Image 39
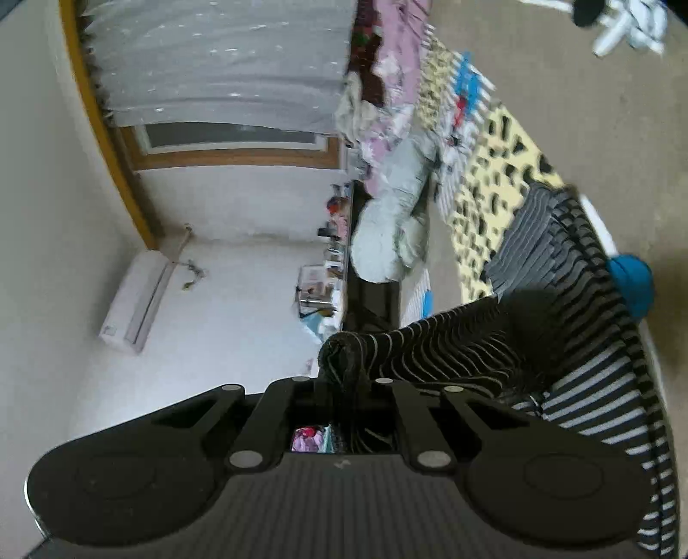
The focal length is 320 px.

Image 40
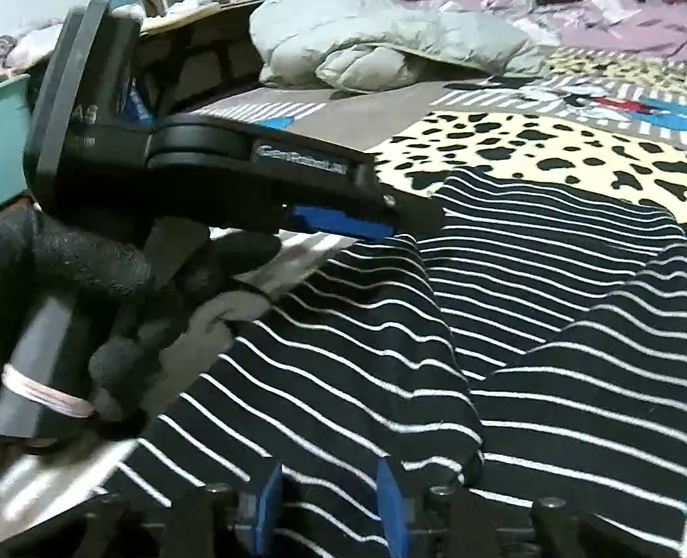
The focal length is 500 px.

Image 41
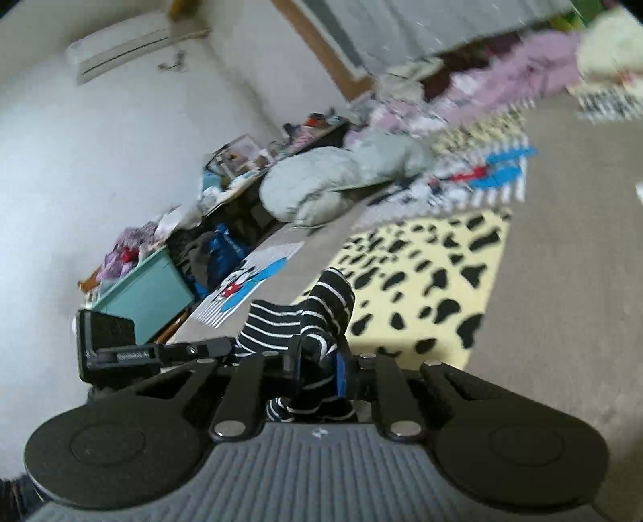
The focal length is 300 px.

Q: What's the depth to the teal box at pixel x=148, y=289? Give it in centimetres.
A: ~118 centimeters.
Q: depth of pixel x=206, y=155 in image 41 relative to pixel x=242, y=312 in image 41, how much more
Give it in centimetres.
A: ~110 centimeters.
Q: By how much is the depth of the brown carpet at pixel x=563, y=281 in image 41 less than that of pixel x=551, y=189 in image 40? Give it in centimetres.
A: 10 centimeters.
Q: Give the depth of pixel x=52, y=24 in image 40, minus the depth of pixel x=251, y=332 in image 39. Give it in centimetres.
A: -88 centimeters.
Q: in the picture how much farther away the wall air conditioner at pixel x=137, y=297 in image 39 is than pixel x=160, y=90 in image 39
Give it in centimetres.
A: ~62 centimeters.
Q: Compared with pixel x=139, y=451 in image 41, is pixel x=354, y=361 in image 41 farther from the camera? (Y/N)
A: Y.
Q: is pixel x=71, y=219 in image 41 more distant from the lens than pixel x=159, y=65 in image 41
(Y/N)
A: N.
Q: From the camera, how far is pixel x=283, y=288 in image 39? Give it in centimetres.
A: ~228 centimeters.
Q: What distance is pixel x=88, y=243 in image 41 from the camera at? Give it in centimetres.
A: ~136 centimeters.
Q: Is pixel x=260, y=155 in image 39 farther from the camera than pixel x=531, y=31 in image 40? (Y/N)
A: Y.
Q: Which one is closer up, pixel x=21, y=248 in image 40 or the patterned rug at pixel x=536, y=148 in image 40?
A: Pixel x=21, y=248 in image 40.
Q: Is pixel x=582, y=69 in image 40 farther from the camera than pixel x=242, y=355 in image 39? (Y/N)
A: N.
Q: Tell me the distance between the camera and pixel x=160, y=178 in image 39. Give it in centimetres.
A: ~200 centimeters.
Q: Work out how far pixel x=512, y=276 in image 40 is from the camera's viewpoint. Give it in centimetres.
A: ~23 centimeters.
